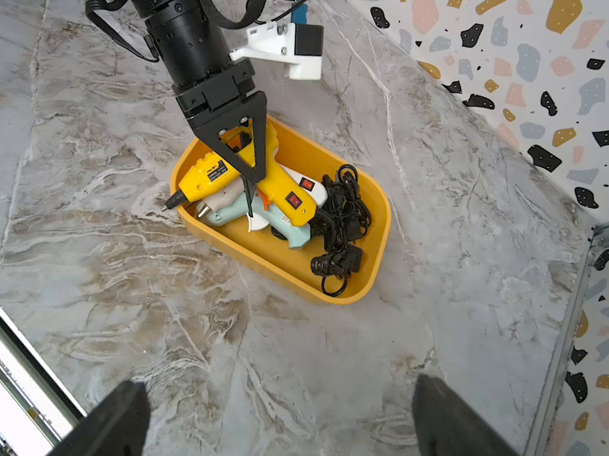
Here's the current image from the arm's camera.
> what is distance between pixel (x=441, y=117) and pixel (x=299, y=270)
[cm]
38.9 cm
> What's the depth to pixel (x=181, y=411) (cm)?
34.0 cm
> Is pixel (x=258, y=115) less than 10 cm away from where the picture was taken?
no
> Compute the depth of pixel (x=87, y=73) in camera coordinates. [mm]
424 mm
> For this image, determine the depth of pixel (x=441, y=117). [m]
0.616 m
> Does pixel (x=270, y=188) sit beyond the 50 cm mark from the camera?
no
